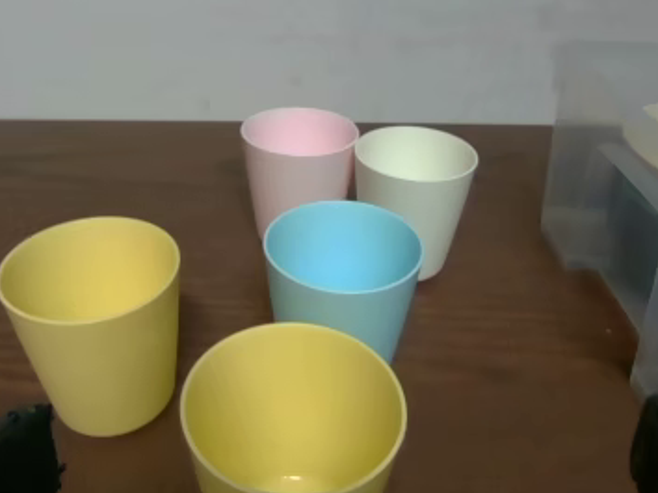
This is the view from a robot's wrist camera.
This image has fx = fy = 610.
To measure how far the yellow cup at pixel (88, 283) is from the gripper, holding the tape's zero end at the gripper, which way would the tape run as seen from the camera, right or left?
Left.
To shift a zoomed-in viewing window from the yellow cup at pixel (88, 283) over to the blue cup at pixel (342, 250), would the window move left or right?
Right.
